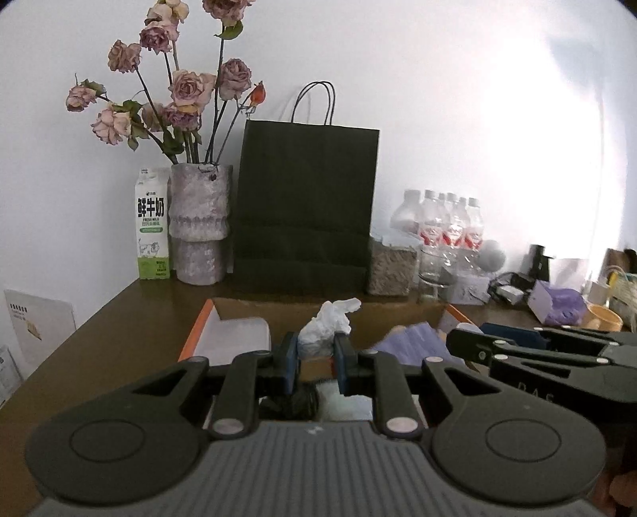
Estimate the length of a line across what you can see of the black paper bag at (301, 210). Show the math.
Actual size ≈ 25.9 cm
Endpoints: (233, 205), (371, 216)
Apparent size = sqrt((371 - 233)^2 + (216 - 205)^2) = 138 px
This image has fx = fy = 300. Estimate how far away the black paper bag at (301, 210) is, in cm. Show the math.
Depth = focal length * actual size / apparent size = 300 * 25.9 / 138 = 56.3 cm
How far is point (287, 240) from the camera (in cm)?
55.7
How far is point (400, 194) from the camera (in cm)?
66.0
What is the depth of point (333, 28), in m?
0.525
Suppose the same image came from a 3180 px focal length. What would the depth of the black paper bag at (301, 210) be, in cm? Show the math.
Depth = focal length * actual size / apparent size = 3180 * 25.9 / 138 = 596.8 cm
